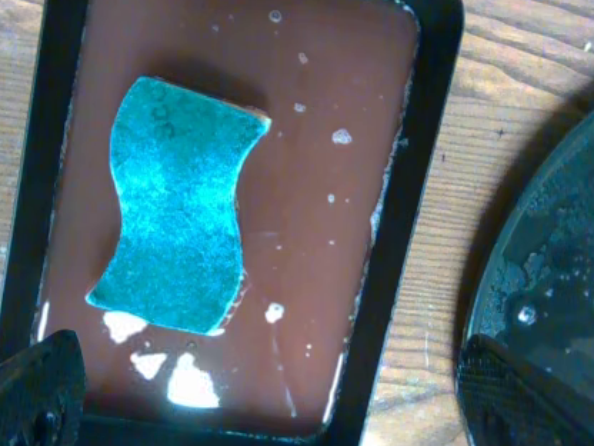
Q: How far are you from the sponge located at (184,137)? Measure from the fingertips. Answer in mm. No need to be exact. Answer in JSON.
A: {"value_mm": 140}
